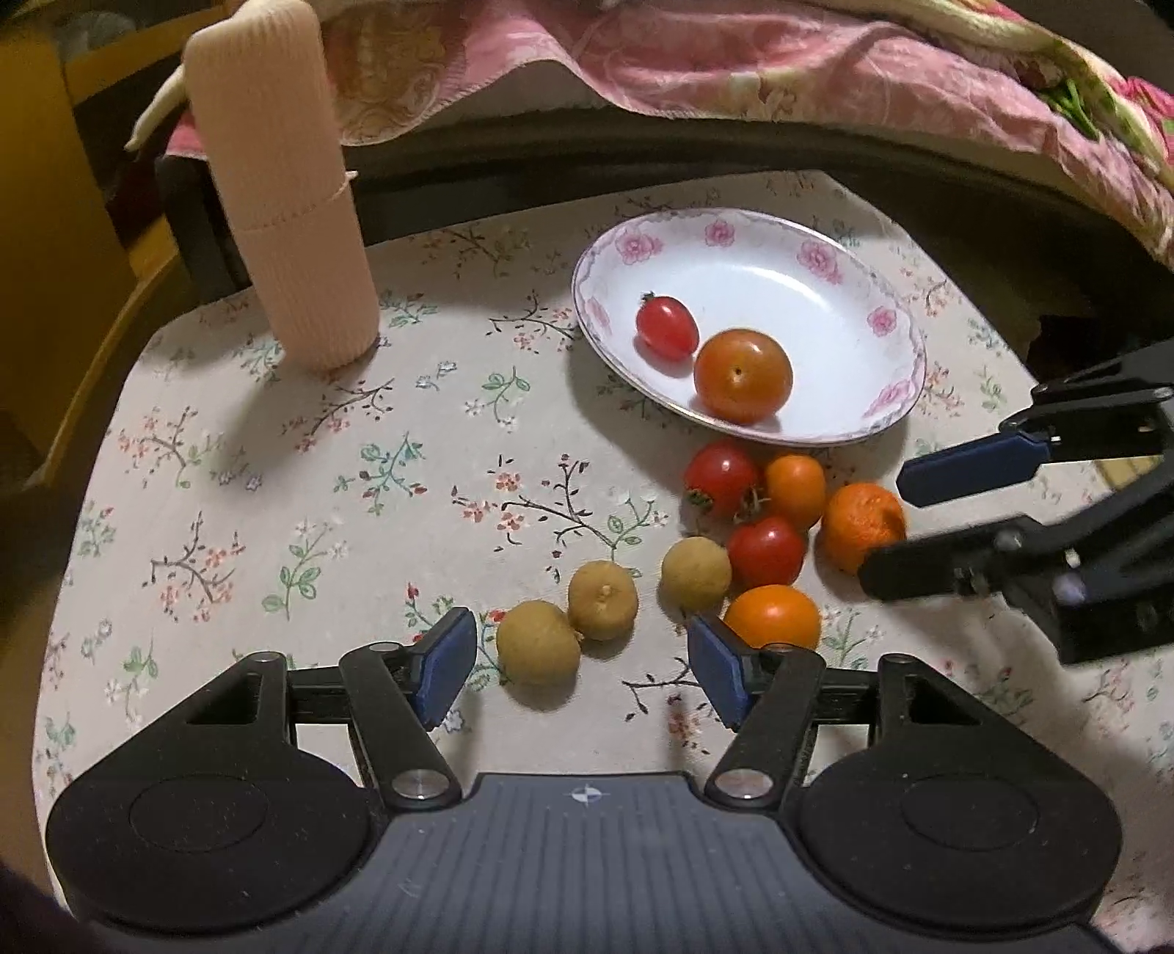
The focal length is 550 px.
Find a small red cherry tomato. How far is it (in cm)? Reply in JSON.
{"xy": [665, 327], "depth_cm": 24.5}
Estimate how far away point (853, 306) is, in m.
0.276
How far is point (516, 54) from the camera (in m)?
0.204
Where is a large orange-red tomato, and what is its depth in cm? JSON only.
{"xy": [742, 375], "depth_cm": 21.3}
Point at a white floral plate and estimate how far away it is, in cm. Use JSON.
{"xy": [807, 243], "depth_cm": 28.9}
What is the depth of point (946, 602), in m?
0.198
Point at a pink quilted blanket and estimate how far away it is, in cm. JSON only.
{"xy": [734, 59], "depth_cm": 25.2}
